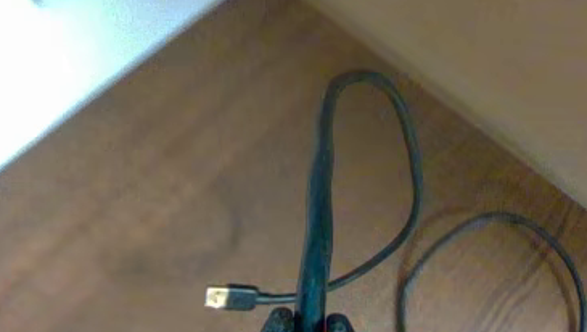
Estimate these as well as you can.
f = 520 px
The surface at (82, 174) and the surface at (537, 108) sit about 412 millimetres from each other.
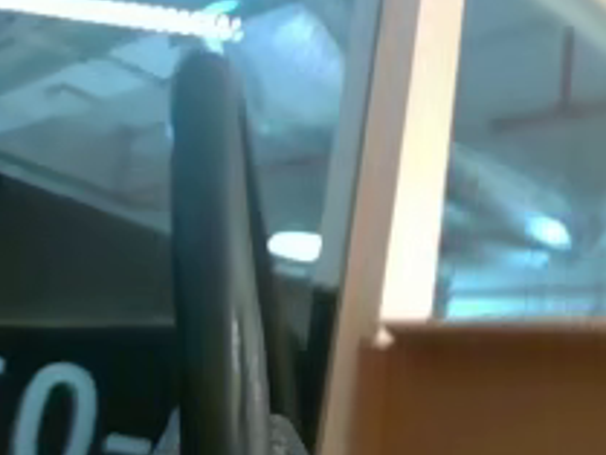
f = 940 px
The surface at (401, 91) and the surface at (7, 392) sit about 507 millimetres from each other.
